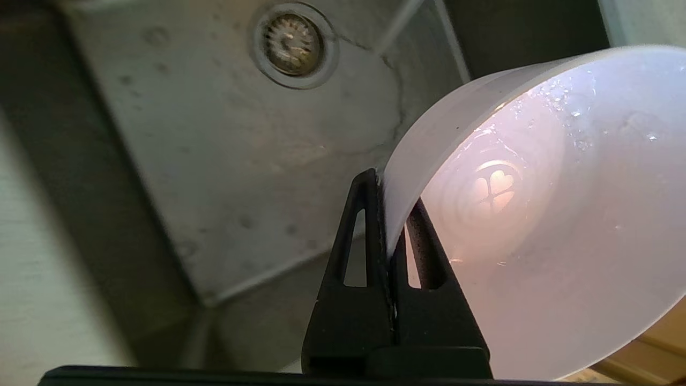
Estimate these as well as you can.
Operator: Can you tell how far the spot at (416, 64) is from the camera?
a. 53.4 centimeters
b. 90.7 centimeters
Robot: a
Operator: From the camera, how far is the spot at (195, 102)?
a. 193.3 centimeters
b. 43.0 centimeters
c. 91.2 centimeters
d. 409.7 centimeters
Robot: b
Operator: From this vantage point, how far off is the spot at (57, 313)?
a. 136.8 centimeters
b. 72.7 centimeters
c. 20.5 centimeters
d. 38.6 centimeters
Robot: c
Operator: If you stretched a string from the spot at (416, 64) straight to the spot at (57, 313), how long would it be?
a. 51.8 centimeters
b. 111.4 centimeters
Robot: a
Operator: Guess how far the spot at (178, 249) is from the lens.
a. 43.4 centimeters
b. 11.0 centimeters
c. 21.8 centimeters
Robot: a
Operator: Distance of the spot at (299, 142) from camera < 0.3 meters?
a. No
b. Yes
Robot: a
